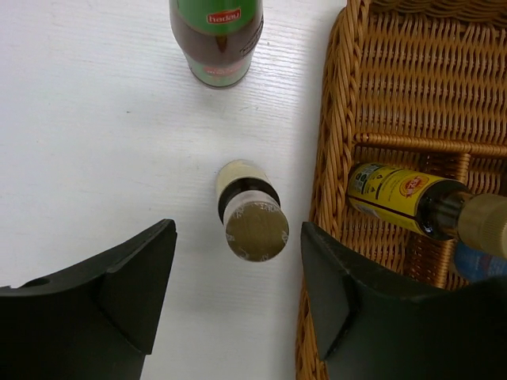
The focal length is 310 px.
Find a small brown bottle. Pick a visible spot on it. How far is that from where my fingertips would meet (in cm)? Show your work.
Where the fingertips would meet: at (236, 228), depth ≈ 14.9 cm
Small brown bottle: at (437, 207), depth ≈ 17.0 cm
Ahead = object depth - fingertip depth = 17.0 - 14.9 = 2.1 cm
Right of the fingertips ≈ 11.0 cm
Down from the fingertips ≈ -0.9 cm
Straight-line distance = √(ahead² + right² + down²) = √(2.1² + 11.0² + (-0.9)²) = 11.2 cm
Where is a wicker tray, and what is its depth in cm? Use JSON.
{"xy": [414, 91], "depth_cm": 27.5}
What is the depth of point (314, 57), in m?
0.271
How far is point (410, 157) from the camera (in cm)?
28.5
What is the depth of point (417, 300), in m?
0.045
